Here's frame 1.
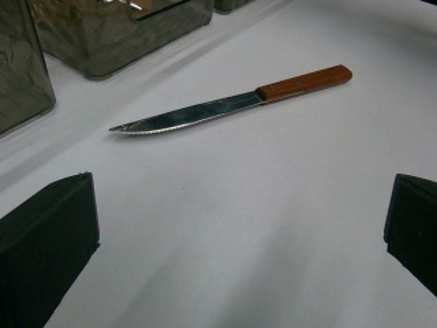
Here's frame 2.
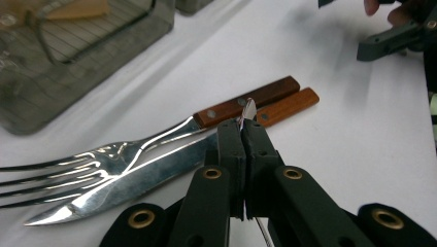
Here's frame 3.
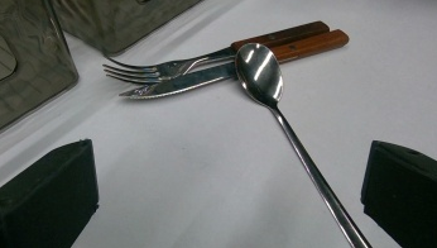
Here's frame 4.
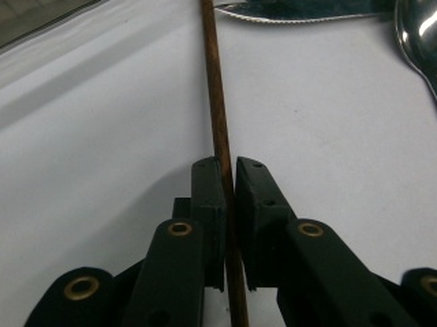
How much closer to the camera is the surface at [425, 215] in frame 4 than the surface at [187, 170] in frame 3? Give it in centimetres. 3.6 cm
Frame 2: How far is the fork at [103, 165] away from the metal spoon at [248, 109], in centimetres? 9.2 cm
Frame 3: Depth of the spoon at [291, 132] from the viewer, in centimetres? 18.7 cm
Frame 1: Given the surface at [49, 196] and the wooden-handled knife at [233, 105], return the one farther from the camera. the wooden-handled knife at [233, 105]
